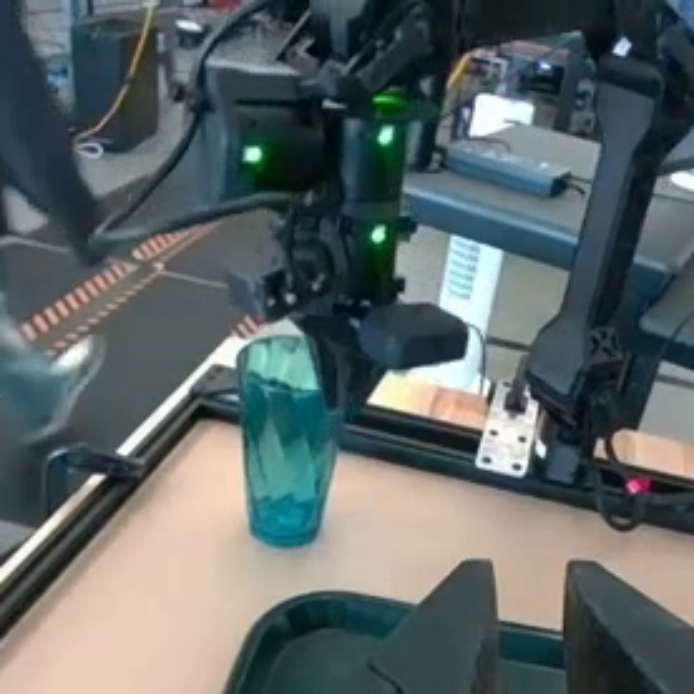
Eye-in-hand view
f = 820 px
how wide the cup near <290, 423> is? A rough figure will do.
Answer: 76 mm wide.
